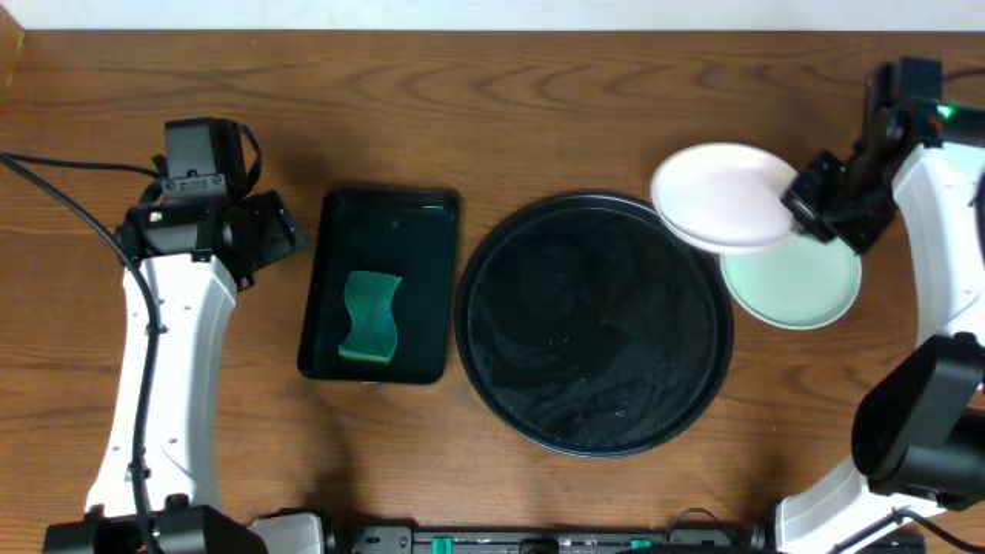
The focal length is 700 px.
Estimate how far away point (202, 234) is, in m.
0.497
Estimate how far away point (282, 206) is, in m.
0.722
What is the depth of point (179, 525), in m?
0.389
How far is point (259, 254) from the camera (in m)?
0.691
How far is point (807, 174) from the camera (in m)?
0.733
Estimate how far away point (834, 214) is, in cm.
70.9
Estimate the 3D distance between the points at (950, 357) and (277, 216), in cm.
58.6
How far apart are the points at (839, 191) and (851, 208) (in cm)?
2.0
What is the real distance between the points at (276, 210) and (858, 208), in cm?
57.7
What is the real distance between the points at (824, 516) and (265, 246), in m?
0.566
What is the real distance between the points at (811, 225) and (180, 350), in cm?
61.9
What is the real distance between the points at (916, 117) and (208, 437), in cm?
57.6
